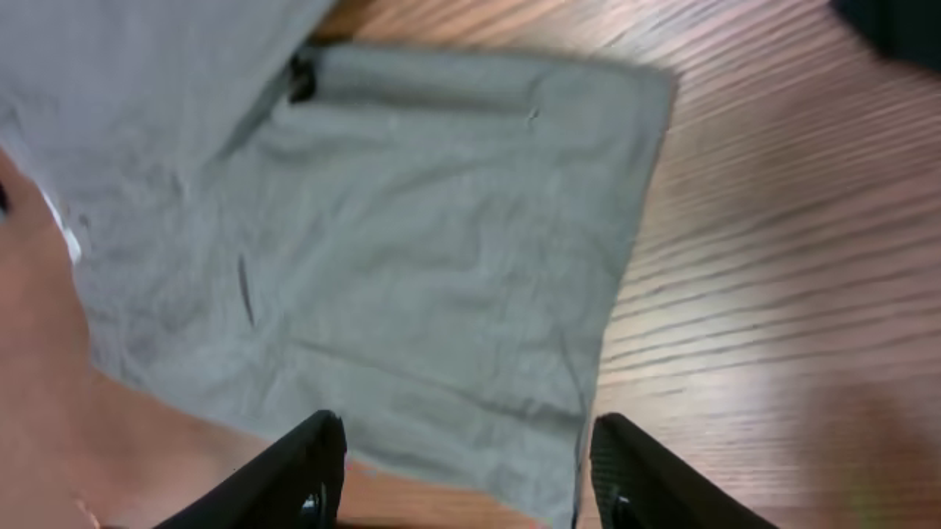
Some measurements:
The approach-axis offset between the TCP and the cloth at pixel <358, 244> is 210mm.
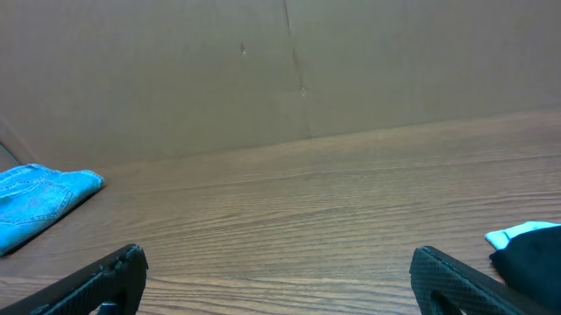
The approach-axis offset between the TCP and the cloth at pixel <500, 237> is 159mm.
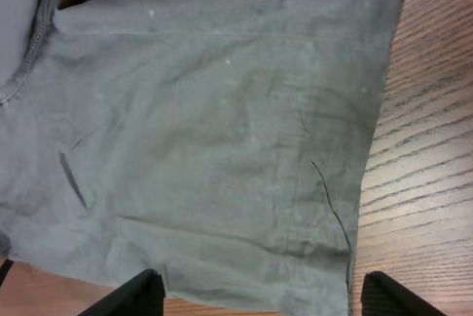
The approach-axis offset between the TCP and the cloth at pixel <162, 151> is 162mm.
